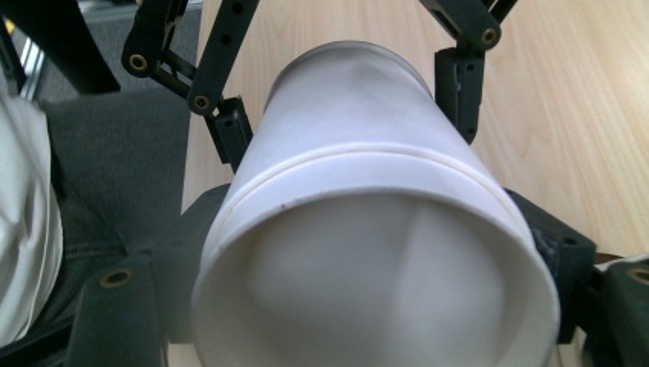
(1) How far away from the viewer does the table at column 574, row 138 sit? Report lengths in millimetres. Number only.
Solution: 233
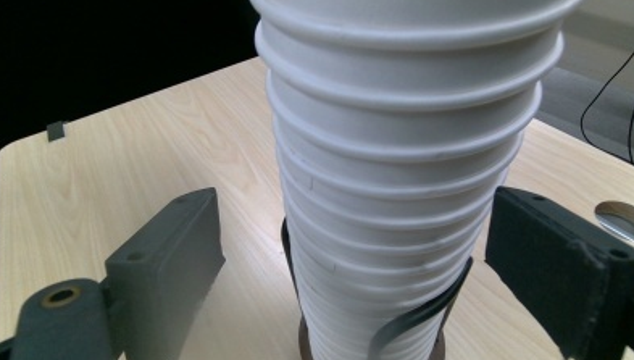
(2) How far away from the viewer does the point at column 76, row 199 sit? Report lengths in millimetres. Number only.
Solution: 402
